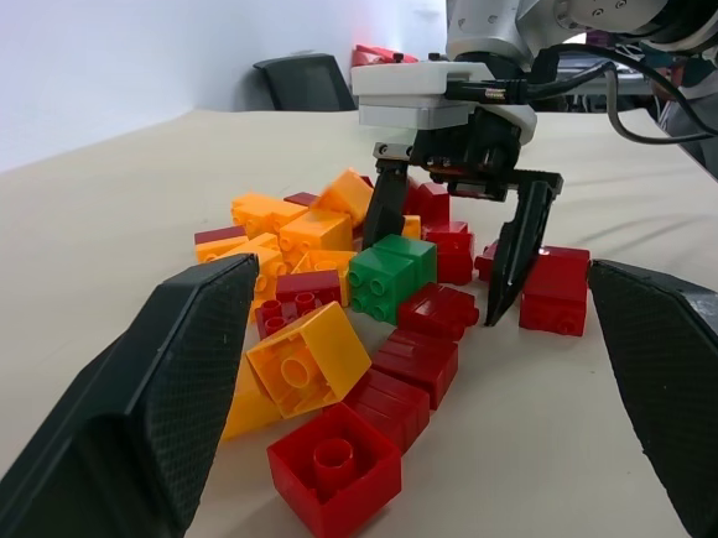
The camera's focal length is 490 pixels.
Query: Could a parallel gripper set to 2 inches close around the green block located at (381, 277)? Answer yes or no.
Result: yes
